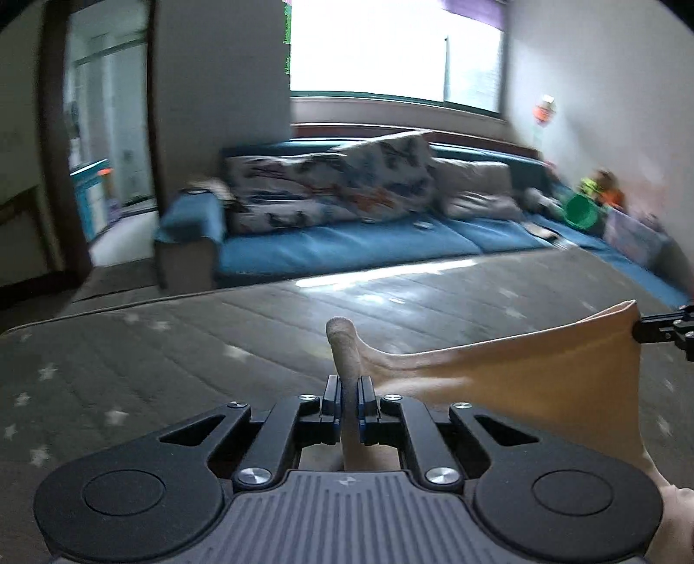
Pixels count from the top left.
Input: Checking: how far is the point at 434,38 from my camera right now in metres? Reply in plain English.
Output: I'd estimate 1.99 m.
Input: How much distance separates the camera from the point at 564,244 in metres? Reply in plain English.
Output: Estimated at 1.47 m.
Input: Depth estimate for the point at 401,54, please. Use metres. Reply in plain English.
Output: Roughly 2.05 m from the viewpoint.
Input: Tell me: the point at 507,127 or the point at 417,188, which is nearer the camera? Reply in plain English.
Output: Looks like the point at 417,188.
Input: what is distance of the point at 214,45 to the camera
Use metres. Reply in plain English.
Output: Its depth is about 1.19 m.
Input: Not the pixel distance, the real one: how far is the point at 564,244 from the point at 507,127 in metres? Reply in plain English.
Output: Around 1.73 m, point to point.
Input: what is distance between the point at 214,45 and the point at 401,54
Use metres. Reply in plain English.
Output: approx 1.59 m
